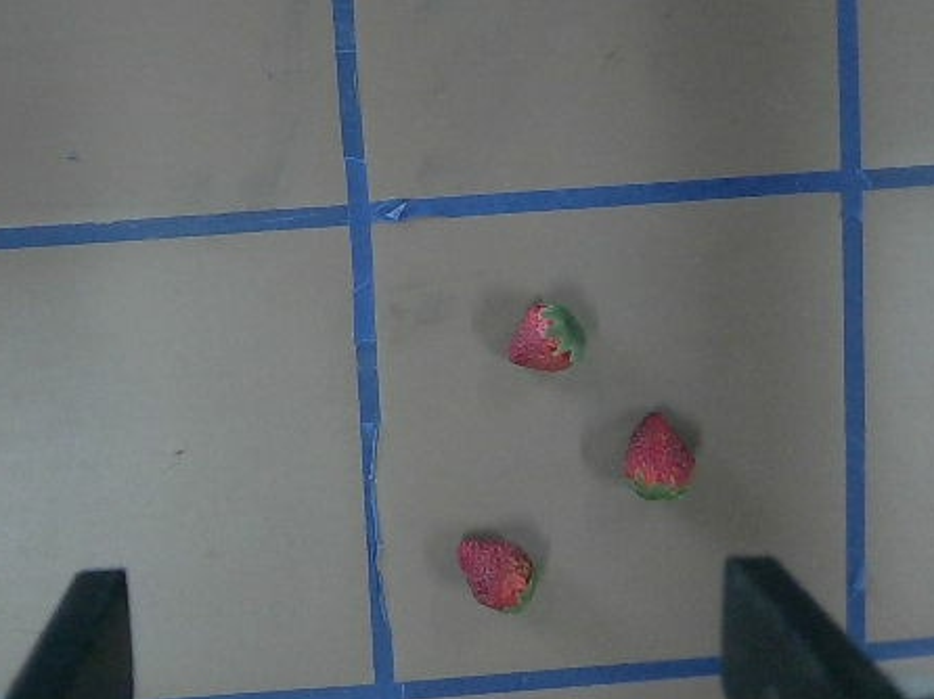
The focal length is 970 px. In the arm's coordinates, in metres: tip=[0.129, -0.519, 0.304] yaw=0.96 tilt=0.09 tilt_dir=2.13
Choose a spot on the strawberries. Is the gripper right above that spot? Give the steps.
Strawberries: pixel (545, 340)
Spot straight below the gripper: (357, 342)
Error right in the picture ≈ 0.083 m
Error up in the picture ≈ 0.003 m
Picture right, in the arm's axes = (cos(yaw), sin(yaw)) = (cos(0.96), sin(0.96)) = (0.574, 0.819)
Picture up, in the arm's axes = (-sin(yaw), cos(yaw)) = (-0.819, 0.574)
Move = error right × picture right + error up × picture up = 0.083 × (0.574, 0.819) + 0.003 × (-0.819, 0.574) = (0.045, 0.070) m
Goal = tip + move = (0.129, -0.519) + (0.045, 0.070) = (0.174, -0.449) m
Distance to move = √(0.045² + 0.070²) = 0.083 m
Lined up (within 0.02 m)? 0.083 ≥ 0.02, so no
